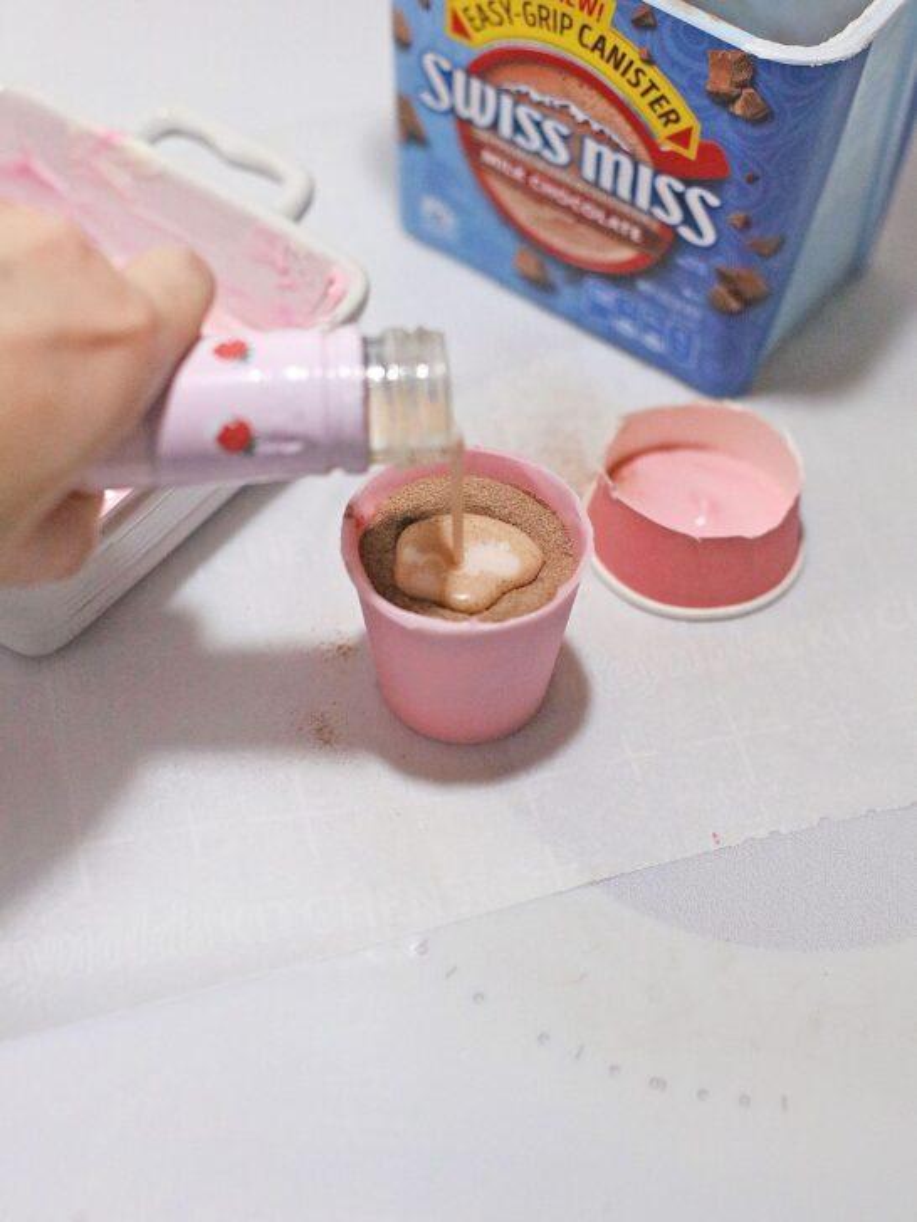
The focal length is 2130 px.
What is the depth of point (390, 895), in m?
0.661
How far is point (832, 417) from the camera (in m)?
0.784
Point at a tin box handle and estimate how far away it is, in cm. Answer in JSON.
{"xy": [235, 155], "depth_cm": 77.6}
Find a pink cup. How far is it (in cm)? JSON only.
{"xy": [471, 652], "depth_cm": 63.4}
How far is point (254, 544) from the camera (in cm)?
74.1
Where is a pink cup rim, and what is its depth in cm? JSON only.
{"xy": [462, 625], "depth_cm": 62.4}
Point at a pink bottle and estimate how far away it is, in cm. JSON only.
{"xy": [293, 412], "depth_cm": 57.4}
